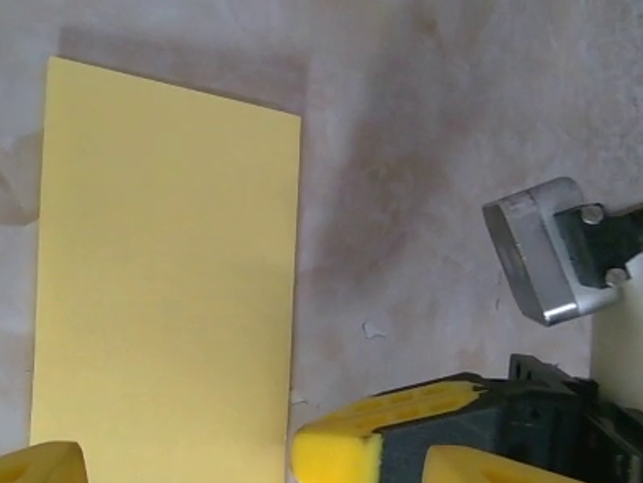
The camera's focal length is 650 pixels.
Pixel x=524, y=472 — depth in millimetres? A rough figure will do. Answer in JSON. Answer: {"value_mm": 84}
Compute the depth of pixel x=560, y=423 in camera coordinates. Measure in millimetres. A rough figure will do. Answer in JSON. Answer: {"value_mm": 190}
Which is the closer of the two, pixel x=370, y=311 or pixel x=74, y=41? Answer in JSON. Answer: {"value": "pixel x=74, y=41"}
How far off is pixel x=2, y=131 from whoever took this picture in millimetres? A rough figure will do. Answer in JSON. Answer: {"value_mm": 165}
Which sits further from the lens, pixel x=151, y=146 or pixel x=43, y=72? Answer in JSON. Answer: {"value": "pixel x=151, y=146"}
